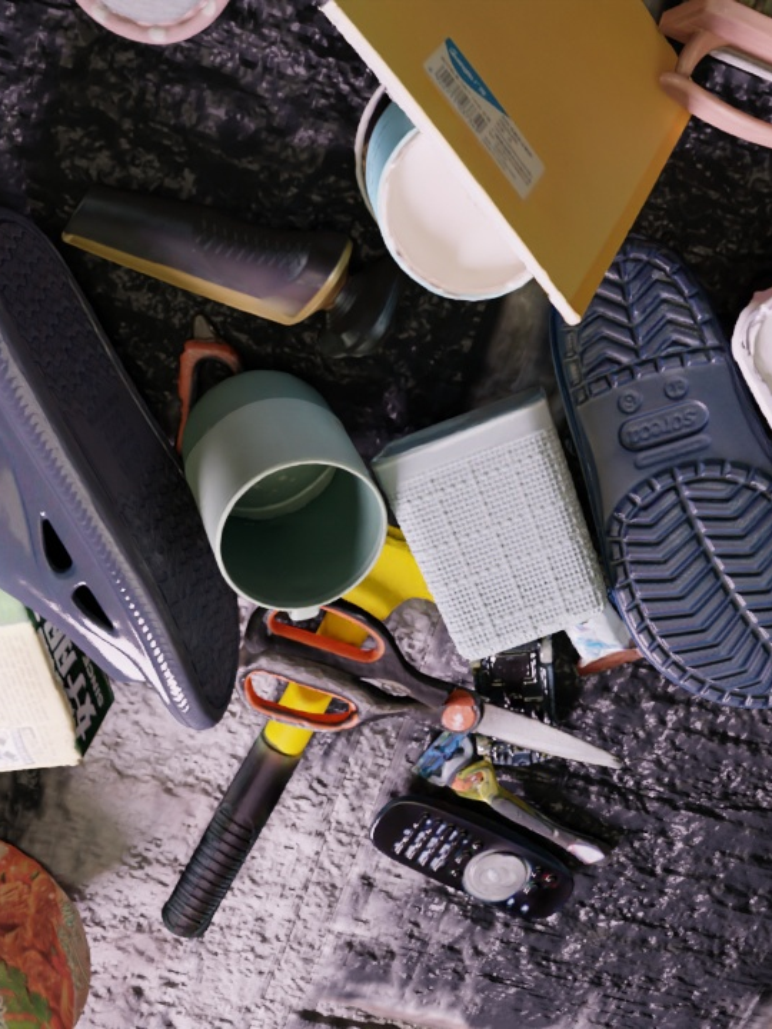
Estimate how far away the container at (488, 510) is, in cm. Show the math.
Opposite edges: (453, 418), (536, 640)
Physical size across the line of sight ≈ 12.0 cm
Size in the image = √((536 − 453)² + (640 − 418)²) = 237 px
Focal length ≈ 1310 px
Depth = focal length × physical size ÷ size in the image = 1310 × 12.0 ÷ 237 = 66.3 cm
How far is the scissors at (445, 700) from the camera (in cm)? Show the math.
Opposite edges: (253, 710), (611, 754)
Physical size across the line of sight ≈ 19.8 cm
Size in the image = √((611 − 253)² + (754 − 710)²) = 361 px
Depth = focal length × physical size ÷ size in the image = 1310 × 19.8 ÷ 361 = 71.9 cm
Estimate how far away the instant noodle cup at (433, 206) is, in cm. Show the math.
Opposite edges: (366, 104), (514, 291)
Physical size across the line of sight ≈ 10.7 cm
Size in the image = √((514 − 366)² + (291 − 104)²) = 238 px
Depth = focal length × physical size ÷ size in the image = 1310 × 10.7 ÷ 238 = 58.9 cm
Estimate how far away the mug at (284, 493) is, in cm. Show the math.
Opposite edges: (219, 382), (334, 600)
Physical size across the line of sight ≈ 12.3 cm
Size in the image = √((334 − 219)² + (600 − 382)²) = 246 px
Depth = focal length × physical size ÷ size in the image = 1310 × 12.3 ÷ 246 = 65.5 cm
